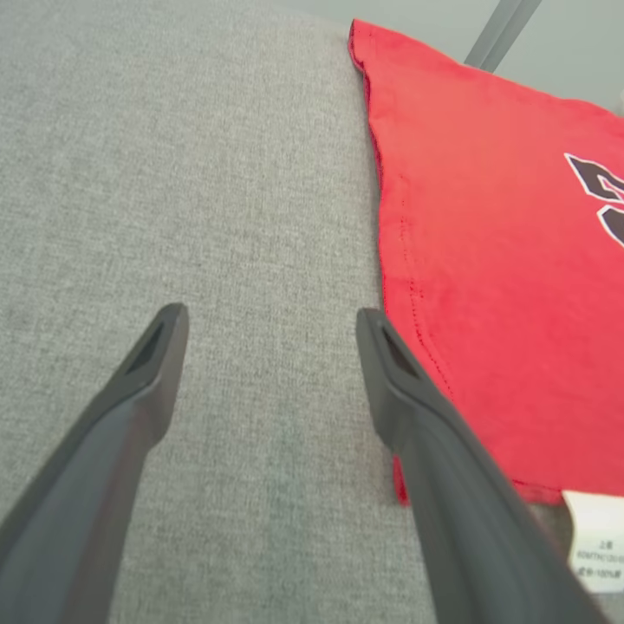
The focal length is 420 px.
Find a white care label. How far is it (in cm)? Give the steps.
Position in the image: (603, 514)
Edges: (600, 495), (600, 592)
Size in pixels = 592 - 495 = 97 px
True size ≈ 3.0 cm
Depth = focal length * true size / size in pixels = 420 * 3.0 / 97 = 13.0 cm
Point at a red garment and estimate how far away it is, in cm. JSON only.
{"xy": [595, 256], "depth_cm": 20.8}
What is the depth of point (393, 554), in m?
0.123
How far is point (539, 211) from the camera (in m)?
0.218
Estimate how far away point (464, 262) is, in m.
0.183
